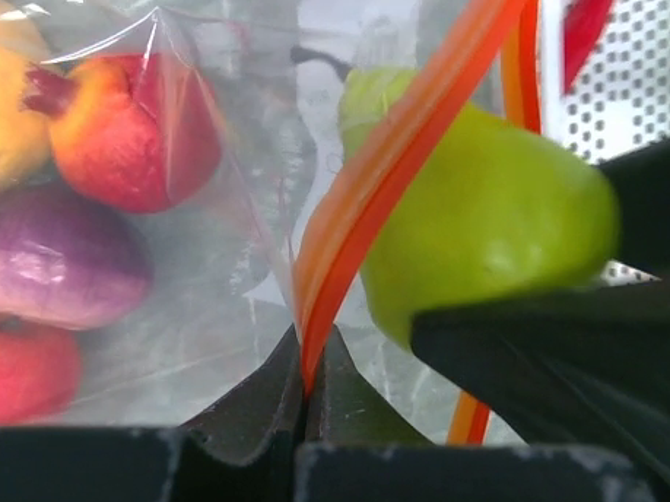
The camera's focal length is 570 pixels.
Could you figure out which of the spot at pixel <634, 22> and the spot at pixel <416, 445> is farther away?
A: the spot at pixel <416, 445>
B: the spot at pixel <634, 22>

B: the spot at pixel <634, 22>

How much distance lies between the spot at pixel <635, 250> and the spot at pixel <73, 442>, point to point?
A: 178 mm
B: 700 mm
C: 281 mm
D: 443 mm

A: 178 mm

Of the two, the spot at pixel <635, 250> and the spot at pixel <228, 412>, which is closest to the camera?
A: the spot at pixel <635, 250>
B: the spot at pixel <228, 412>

B: the spot at pixel <228, 412>

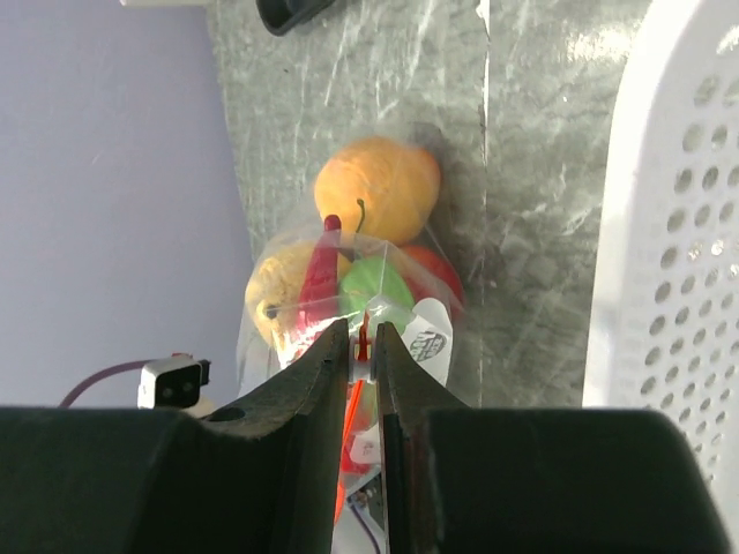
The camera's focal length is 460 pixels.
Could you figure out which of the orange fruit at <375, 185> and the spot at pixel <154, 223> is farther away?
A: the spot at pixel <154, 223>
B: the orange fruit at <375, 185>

A: the spot at pixel <154, 223>

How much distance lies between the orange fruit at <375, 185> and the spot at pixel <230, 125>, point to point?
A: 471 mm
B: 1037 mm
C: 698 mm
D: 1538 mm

A: 471 mm

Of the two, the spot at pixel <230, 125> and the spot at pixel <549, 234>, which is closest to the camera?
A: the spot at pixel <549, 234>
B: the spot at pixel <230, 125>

A: the spot at pixel <549, 234>

